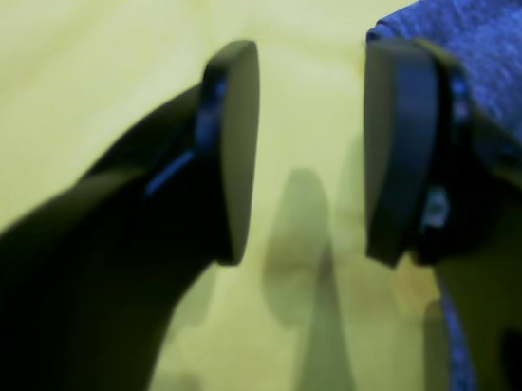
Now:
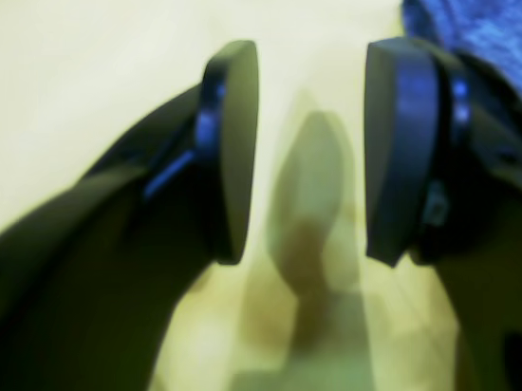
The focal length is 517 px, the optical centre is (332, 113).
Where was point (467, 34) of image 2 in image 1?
hidden
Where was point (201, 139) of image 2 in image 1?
on the gripper
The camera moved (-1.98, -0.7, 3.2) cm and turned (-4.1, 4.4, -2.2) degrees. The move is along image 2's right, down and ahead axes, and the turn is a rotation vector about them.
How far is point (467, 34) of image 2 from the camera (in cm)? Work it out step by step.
Same point in image 1: hidden, so can't triangulate
Depth by eye ≈ 13.6 cm
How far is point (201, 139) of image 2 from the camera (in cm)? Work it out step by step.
Same point in image 1: it moves with the camera, so can't triangulate
Depth by eye ≈ 8.4 cm
